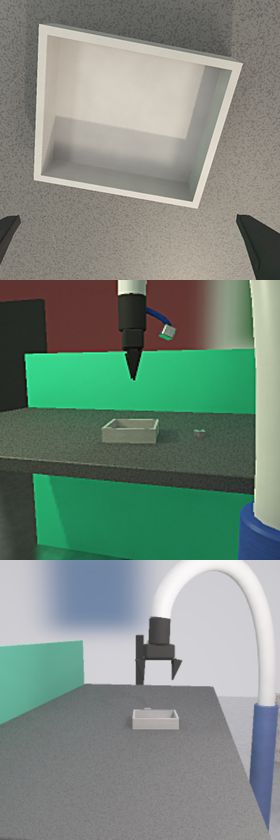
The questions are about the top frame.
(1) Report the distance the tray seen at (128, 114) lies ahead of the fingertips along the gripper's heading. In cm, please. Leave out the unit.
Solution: 14.2
